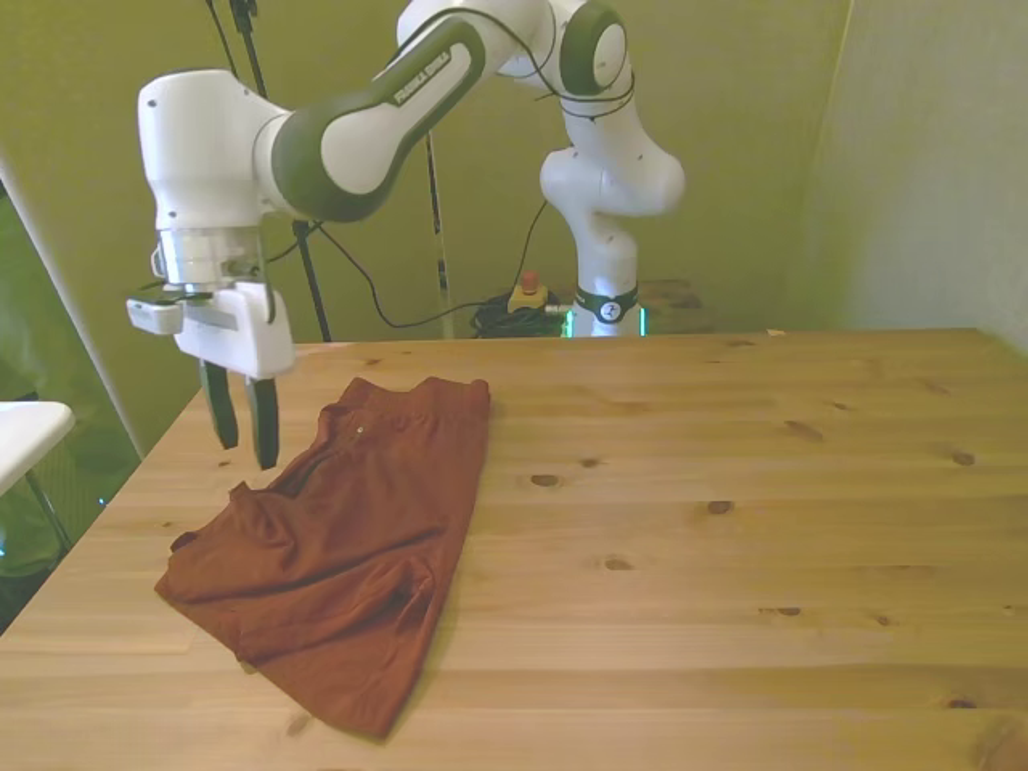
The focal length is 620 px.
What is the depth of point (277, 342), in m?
0.528
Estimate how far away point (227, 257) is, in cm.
54.0
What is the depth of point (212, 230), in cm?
52.9
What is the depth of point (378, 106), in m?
0.529
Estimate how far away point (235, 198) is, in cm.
54.0
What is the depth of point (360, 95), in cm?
52.3
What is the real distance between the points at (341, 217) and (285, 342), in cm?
11.8
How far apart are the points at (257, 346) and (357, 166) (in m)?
0.170
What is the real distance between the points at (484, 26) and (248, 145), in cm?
27.9
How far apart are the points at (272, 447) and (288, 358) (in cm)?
10.8
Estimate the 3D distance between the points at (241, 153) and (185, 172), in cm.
5.0
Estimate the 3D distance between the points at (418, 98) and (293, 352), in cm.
25.3
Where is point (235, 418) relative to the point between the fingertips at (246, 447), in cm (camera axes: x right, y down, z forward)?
-2.4, -2.8, 2.7
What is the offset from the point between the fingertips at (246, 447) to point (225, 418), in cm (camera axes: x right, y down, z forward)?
-3.0, -2.8, 2.0
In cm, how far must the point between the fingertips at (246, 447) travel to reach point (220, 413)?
4.9
